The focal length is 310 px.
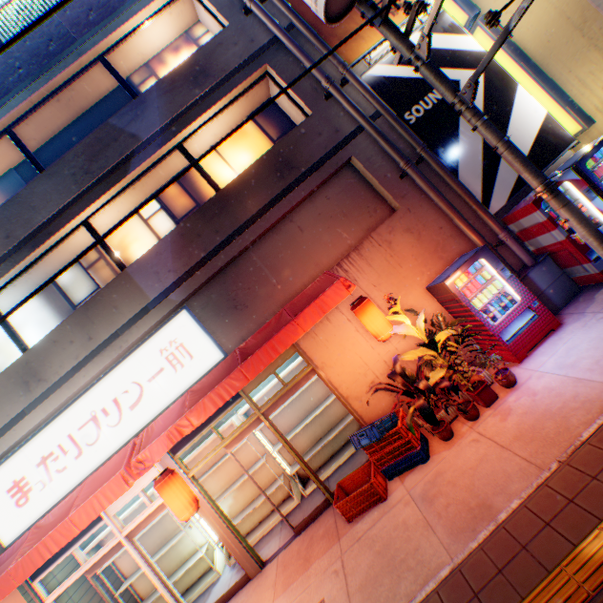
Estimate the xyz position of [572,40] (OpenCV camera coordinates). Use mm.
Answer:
(7095, -6824, 8001)

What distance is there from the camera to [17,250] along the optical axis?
6.79 m

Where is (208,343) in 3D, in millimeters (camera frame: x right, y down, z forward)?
(-2085, 927, 6834)

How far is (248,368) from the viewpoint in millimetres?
5595

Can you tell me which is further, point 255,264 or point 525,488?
point 255,264

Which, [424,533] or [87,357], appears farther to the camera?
[87,357]

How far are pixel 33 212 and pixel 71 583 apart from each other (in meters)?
7.98

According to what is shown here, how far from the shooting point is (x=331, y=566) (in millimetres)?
4937

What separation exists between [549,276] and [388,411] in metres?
4.33

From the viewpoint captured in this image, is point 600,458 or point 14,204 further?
point 14,204

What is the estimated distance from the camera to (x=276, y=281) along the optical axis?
7.01 m

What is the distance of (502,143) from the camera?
4399 mm

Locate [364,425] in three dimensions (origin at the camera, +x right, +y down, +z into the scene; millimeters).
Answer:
(1363, 2653, 6568)

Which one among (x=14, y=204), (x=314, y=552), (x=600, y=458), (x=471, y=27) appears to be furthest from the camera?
(x=471, y=27)

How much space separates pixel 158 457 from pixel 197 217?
16.1 feet

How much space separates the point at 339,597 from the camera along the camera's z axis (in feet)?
14.2

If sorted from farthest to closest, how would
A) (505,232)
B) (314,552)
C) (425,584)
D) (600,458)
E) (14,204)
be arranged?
1. (14,204)
2. (505,232)
3. (314,552)
4. (425,584)
5. (600,458)

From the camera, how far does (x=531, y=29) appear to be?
335 inches

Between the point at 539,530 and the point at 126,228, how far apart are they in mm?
9454

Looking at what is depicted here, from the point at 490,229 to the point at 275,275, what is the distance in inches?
189

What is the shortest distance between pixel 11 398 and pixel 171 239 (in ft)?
15.6

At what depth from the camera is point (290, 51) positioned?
721 cm

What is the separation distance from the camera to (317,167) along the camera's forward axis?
696 cm
